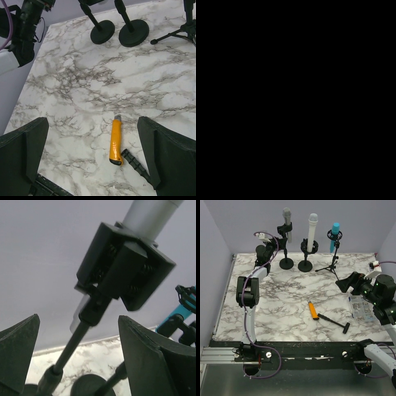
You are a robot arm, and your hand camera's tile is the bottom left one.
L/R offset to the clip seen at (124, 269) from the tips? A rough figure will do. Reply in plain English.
Close to 3 cm right.
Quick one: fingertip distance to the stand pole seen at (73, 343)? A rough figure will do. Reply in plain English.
4 cm away.
